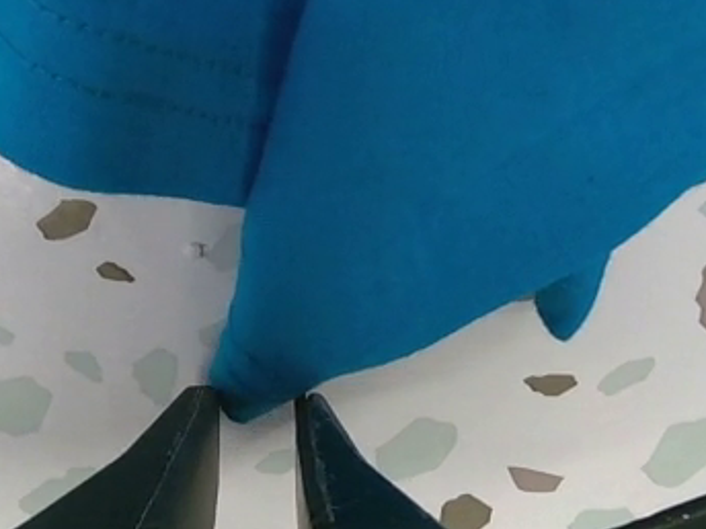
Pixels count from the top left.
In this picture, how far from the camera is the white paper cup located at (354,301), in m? can't see any white paper cup
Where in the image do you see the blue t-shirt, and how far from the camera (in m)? (553,21), 0.096 m
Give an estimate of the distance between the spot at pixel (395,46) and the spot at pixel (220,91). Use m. 0.022
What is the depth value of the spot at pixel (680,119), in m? 0.106
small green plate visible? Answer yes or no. no
